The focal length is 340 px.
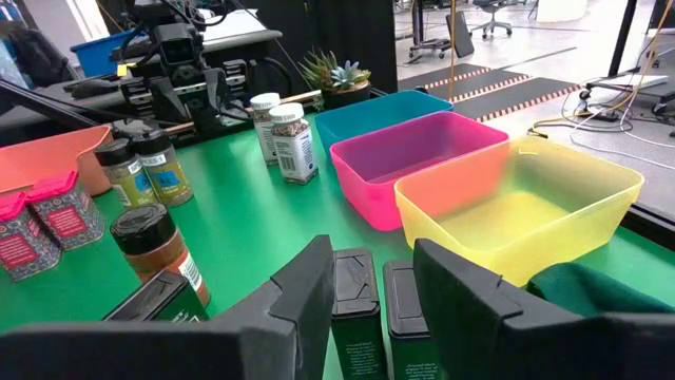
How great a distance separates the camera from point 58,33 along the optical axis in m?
4.168

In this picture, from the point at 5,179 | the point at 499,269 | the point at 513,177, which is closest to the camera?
the point at 499,269

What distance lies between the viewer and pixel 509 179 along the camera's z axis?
0.400m

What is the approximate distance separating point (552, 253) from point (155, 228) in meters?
0.323

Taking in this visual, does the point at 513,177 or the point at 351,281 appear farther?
the point at 513,177

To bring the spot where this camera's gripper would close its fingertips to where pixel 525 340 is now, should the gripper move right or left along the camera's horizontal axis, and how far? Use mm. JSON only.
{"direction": "right", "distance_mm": 18}

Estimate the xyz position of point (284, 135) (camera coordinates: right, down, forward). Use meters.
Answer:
(-0.079, -0.077, 0.463)

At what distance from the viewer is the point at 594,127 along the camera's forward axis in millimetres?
2441

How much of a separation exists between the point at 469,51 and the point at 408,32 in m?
1.279

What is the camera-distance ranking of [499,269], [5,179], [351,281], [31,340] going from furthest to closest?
[5,179] → [499,269] → [351,281] → [31,340]

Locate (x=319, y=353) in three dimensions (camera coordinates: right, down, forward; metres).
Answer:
(-0.006, 0.038, 0.081)

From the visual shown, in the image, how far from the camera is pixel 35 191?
41.2 cm

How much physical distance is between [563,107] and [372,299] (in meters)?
3.271

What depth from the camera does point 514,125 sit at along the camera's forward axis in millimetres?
2672

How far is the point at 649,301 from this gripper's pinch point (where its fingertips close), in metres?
0.207

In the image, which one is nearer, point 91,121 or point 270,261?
point 270,261

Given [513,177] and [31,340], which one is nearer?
[31,340]

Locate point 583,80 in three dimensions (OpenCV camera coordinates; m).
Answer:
(2.237, -1.038, 3.142)

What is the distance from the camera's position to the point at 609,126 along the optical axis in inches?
95.34

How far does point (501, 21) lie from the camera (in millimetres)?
5390

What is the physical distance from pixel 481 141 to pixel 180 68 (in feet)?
1.473

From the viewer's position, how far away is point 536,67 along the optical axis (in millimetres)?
3672

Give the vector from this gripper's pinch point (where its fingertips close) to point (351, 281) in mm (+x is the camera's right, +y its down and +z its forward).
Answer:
(-5, 37, 106)

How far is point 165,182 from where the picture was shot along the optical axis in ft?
1.573

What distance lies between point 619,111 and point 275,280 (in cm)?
334.8

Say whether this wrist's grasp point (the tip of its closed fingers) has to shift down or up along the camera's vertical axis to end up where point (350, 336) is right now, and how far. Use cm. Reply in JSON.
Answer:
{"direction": "down", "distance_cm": 6.6}

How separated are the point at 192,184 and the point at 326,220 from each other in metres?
0.269
